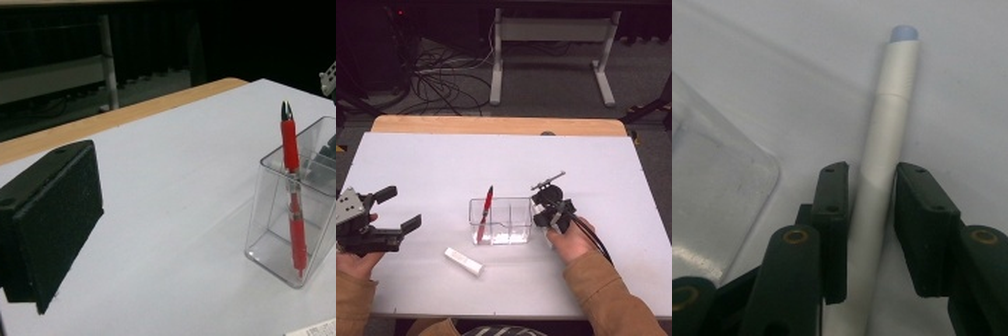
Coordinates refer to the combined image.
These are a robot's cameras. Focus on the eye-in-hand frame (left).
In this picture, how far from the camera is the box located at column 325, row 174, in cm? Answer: 23.1
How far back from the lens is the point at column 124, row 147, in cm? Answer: 44.8
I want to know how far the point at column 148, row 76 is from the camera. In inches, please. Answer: 103.7
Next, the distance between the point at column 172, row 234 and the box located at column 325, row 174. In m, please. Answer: 0.155
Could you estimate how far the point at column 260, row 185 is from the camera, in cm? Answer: 22.6
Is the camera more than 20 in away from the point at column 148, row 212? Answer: Nope
